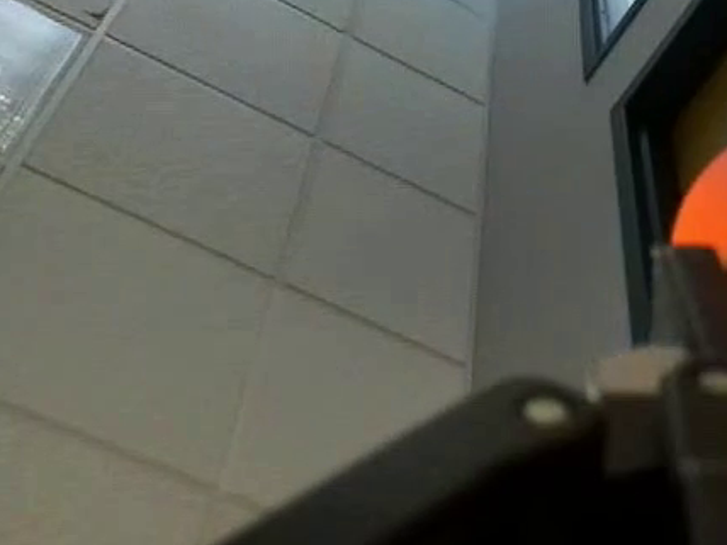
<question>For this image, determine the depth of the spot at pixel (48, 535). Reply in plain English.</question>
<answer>About 244 cm from the camera.</answer>
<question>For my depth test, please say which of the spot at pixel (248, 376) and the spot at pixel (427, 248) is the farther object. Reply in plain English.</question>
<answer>The spot at pixel (427, 248) sits farther back.</answer>
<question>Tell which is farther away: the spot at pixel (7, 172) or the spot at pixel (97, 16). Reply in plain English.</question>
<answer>Probably the spot at pixel (97, 16).</answer>
